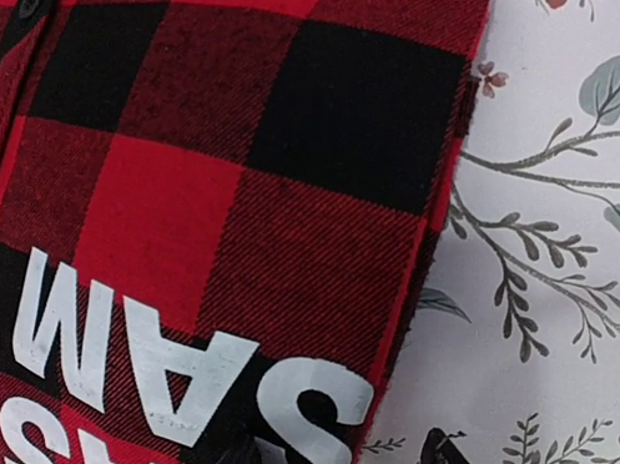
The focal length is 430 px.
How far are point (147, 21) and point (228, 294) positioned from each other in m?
0.076

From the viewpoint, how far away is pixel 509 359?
102 mm

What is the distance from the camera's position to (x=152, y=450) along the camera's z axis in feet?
0.304

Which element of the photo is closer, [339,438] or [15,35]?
[339,438]

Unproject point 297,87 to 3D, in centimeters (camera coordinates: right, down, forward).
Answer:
(-0.3, -3.2, 9.0)

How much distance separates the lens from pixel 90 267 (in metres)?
0.097

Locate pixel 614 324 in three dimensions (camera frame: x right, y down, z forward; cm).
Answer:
(8.3, 2.6, 9.4)

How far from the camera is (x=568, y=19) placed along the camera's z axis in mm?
99

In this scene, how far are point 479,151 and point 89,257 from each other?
0.105 metres

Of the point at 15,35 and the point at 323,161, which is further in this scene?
the point at 15,35

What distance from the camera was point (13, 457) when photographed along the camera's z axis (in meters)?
0.100

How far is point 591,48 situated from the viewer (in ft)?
0.319

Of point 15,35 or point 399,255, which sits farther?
point 15,35

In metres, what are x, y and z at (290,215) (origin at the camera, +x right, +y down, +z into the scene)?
(-0.004, -0.003, 0.088)

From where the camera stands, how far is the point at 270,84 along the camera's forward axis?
91 mm

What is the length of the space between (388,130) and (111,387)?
0.090m

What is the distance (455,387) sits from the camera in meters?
0.105

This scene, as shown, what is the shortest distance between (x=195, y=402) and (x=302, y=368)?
0.027 meters

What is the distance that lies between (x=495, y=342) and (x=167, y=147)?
9.6 cm

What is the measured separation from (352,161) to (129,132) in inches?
2.18

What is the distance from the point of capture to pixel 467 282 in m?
0.106
